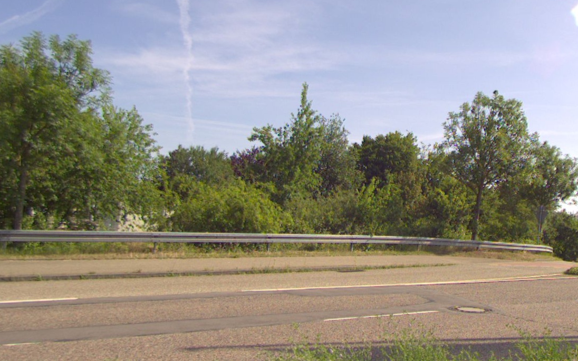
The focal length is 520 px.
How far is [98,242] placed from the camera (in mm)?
16562

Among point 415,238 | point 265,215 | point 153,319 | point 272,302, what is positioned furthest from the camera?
point 415,238

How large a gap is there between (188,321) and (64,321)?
160 cm

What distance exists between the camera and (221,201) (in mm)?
20061

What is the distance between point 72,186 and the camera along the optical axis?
65.6 feet

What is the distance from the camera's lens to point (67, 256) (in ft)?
50.4

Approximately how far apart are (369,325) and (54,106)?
1164 centimetres

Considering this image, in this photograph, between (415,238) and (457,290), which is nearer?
(457,290)

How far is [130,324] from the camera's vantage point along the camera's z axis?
6.55 metres

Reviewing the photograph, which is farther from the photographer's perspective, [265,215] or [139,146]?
[139,146]

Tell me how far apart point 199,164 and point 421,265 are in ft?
79.1

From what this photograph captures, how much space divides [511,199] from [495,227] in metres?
13.8

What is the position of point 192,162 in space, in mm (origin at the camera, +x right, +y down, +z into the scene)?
(-6924, -1219, 39441)

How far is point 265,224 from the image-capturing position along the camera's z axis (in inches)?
767

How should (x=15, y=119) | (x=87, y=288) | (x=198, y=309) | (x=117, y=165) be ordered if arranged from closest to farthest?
1. (x=198, y=309)
2. (x=87, y=288)
3. (x=15, y=119)
4. (x=117, y=165)

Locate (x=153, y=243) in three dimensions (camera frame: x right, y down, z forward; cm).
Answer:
(-431, 199, 1719)

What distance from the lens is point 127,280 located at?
1163 cm

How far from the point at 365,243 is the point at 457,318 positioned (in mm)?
14635

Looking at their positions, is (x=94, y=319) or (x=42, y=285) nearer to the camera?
(x=94, y=319)

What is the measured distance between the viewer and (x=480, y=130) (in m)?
26.3

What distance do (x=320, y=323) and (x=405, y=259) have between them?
12297mm

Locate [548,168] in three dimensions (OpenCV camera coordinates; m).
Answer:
(17.44, -0.81, 33.48)

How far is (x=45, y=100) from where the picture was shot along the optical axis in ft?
48.7
